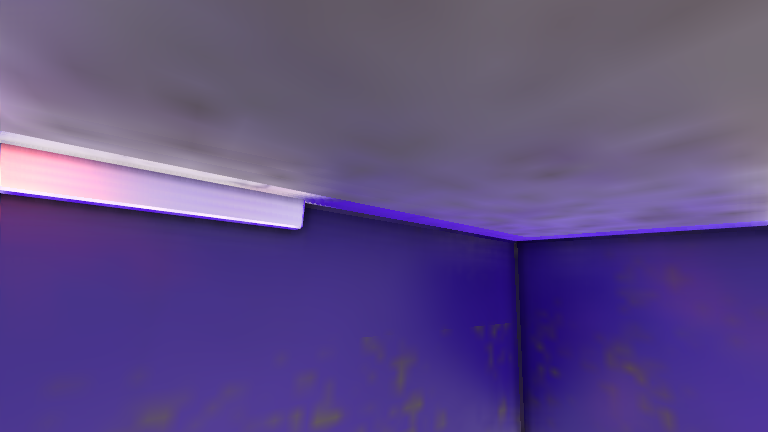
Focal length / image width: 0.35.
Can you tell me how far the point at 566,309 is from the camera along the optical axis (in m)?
0.44

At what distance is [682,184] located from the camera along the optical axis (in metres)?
0.19

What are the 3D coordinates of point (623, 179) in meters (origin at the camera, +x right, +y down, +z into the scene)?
(0.156, -0.024, 0.190)

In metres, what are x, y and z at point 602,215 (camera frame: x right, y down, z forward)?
(0.220, -0.001, 0.293)

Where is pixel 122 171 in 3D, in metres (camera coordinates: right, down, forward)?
(-0.190, -0.032, 0.212)

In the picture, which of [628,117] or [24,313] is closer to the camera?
[628,117]

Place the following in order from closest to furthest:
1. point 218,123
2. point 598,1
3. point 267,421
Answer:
point 598,1, point 218,123, point 267,421

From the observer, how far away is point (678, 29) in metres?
0.08

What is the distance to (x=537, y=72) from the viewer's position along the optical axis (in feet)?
0.32

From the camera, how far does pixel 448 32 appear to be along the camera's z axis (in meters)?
0.08

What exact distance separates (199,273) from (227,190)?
0.07m

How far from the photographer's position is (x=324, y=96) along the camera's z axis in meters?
0.12

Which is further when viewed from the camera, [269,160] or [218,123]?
[269,160]

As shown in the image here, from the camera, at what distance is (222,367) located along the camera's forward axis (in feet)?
0.81

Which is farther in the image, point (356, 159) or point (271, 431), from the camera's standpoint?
point (271, 431)

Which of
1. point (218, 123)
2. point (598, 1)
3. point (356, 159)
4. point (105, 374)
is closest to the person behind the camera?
point (598, 1)

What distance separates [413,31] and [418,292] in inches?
13.27

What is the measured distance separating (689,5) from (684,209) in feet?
0.88

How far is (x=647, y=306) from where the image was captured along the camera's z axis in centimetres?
36.9

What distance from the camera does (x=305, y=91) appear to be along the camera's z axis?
112mm

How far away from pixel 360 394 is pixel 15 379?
0.857 ft

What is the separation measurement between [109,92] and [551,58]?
0.17 meters

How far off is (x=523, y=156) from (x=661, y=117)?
5.7cm
